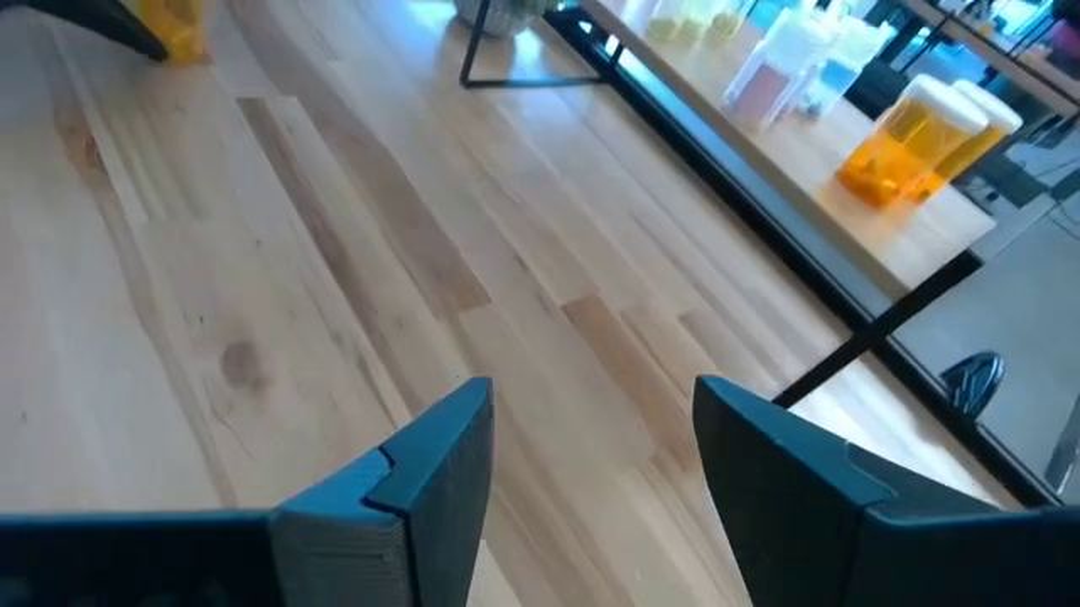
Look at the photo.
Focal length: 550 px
Could a parallel gripper set to 1 inch close around the bottle at x=932, y=120? Answer: No
How far into the scene is the bottle at x=932, y=120, counting from the camera? Answer: 12.1 inches
i need the depth for the white cap at x=1003, y=117 Answer: 12.7 inches
